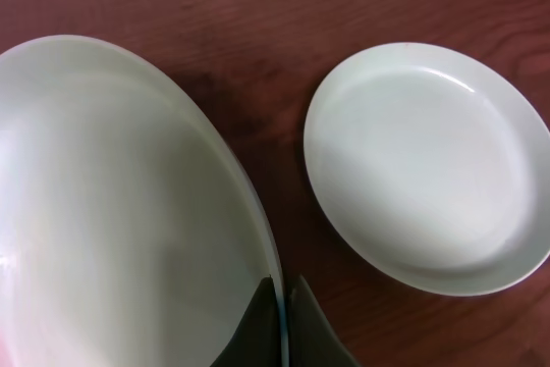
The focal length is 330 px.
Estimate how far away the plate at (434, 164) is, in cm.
22.0
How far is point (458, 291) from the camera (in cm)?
20.2
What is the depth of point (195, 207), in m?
0.123
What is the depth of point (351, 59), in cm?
25.3
